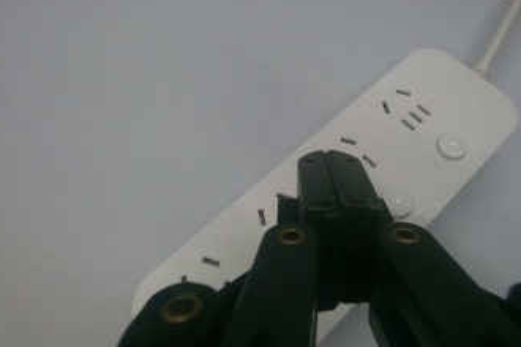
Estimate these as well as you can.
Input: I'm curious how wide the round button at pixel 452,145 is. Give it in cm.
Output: 1.4 centimeters
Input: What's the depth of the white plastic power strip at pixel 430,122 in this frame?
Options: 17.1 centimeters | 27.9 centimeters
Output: 17.1 centimeters
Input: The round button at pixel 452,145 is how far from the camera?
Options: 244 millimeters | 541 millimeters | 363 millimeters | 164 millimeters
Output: 164 millimeters
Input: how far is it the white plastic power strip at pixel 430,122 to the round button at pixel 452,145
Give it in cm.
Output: 1.6 centimeters
